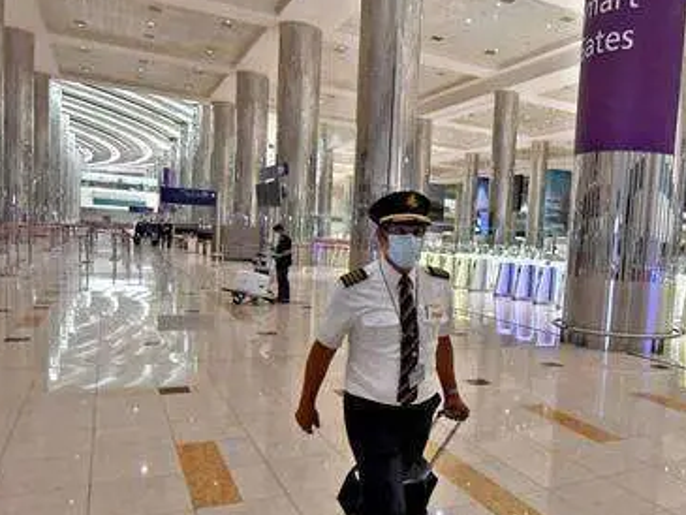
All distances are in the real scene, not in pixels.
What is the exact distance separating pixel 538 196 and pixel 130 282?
25.9 meters

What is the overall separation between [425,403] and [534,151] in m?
33.9

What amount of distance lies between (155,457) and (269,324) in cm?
469

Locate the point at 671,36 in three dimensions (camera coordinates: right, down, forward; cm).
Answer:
(335, -227, 636)

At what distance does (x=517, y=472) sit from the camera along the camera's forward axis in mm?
3283

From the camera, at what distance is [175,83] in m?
28.4

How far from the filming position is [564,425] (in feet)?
13.4

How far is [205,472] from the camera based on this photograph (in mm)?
3408

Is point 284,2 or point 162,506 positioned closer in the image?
point 162,506

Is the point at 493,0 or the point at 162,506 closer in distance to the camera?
the point at 162,506

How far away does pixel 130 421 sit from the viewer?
427cm

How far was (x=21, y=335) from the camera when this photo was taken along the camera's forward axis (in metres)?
7.09

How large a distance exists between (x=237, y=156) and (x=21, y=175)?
20.5 ft

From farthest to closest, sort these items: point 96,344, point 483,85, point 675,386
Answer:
point 483,85, point 96,344, point 675,386

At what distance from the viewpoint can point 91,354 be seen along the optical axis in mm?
6261

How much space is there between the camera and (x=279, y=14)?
17307 mm

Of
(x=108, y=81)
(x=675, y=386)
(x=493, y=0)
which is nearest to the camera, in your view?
(x=675, y=386)

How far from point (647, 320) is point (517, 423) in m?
3.23

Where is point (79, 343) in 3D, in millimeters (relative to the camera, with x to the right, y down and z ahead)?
(-2336, 816, 6791)

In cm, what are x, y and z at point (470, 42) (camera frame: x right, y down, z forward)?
(377, -616, 1910)

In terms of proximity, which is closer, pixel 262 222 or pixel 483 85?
pixel 262 222

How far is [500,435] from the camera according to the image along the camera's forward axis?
390cm

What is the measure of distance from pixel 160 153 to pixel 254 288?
59758 mm
